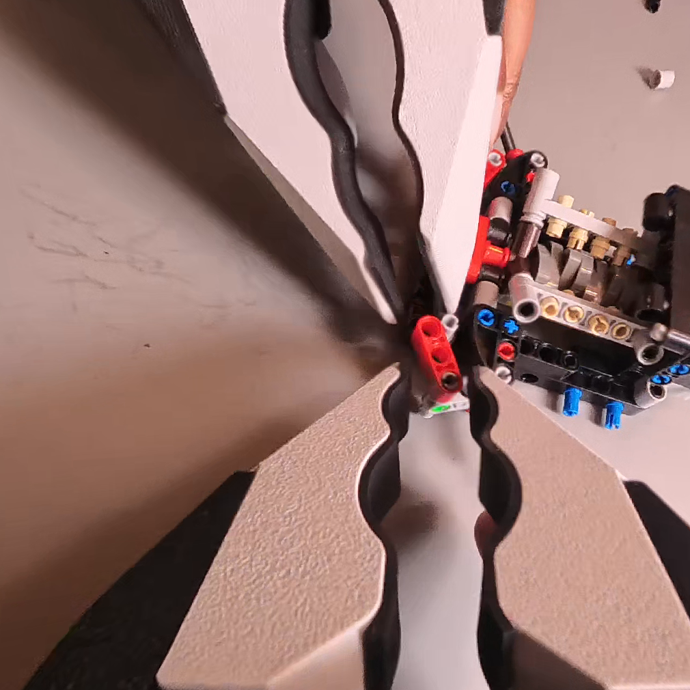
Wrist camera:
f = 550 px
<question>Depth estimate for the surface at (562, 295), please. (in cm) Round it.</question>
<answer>It's roughly 15 cm from the lens.</answer>
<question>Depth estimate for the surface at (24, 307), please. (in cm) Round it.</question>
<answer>It's roughly 17 cm from the lens.</answer>
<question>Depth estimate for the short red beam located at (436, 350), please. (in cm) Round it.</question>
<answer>It's roughly 15 cm from the lens.</answer>
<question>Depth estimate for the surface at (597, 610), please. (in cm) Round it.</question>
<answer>It's roughly 6 cm from the lens.</answer>
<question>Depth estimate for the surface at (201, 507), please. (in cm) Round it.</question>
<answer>It's roughly 9 cm from the lens.</answer>
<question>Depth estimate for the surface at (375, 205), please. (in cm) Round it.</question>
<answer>It's roughly 20 cm from the lens.</answer>
